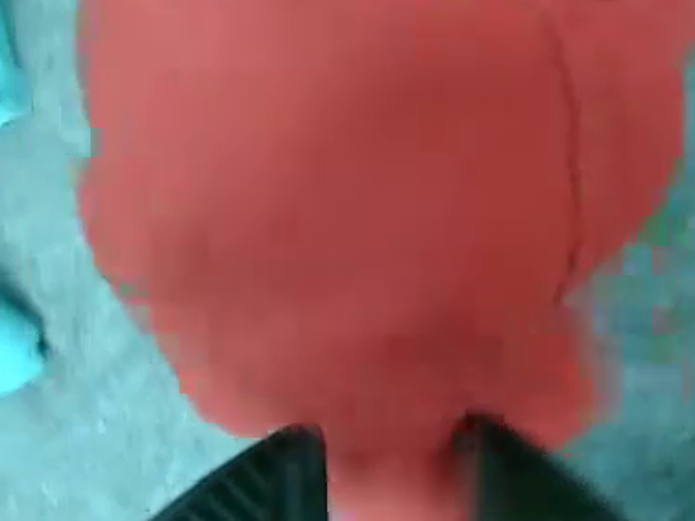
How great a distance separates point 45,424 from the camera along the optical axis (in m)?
0.25

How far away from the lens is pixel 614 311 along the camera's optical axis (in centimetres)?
22.0

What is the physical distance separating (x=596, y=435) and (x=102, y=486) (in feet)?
0.48

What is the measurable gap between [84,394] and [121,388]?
0.01 meters

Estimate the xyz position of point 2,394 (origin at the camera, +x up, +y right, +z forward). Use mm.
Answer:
(-40, -102, 250)

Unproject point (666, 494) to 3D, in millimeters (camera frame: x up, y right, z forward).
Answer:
(-67, 91, 236)

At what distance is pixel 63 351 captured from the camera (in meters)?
0.24

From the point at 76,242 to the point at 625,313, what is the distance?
14.9cm

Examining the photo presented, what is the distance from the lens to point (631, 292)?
0.22 m

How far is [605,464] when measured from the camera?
9.24 inches

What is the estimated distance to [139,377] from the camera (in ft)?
0.80

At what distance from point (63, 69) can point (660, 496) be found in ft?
0.66

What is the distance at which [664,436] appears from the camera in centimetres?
23.1

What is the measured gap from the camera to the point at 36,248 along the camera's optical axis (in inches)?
9.27

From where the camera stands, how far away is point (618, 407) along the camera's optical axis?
0.23 metres

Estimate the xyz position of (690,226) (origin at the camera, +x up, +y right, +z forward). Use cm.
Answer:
(0.9, 8.6, 21.1)
